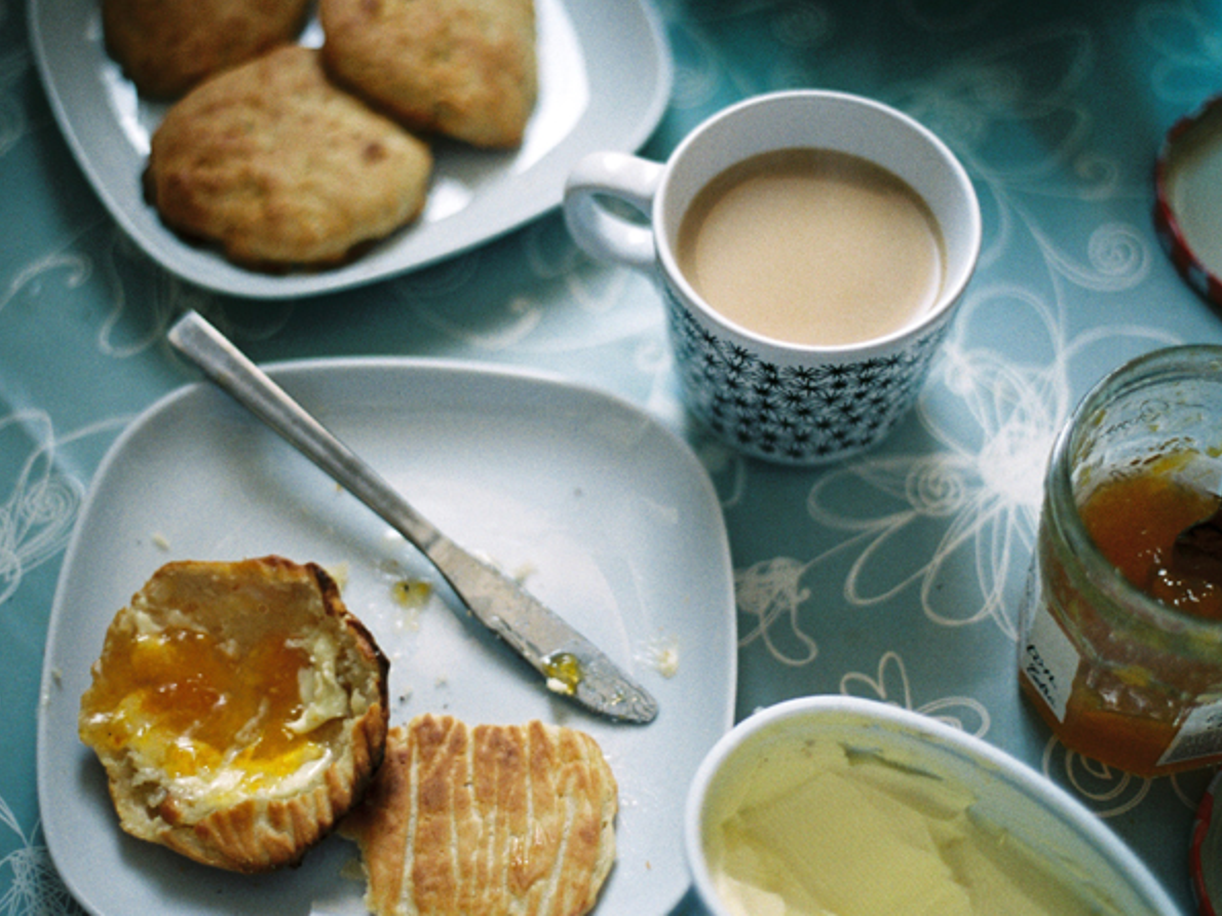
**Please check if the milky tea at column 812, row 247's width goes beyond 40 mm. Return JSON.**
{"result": true}

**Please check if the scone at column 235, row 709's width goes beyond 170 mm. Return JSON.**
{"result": false}

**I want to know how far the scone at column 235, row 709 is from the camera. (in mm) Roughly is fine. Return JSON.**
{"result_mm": 452}

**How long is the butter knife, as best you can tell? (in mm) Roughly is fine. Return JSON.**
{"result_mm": 182}

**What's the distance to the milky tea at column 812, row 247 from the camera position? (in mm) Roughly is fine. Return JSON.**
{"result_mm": 479}

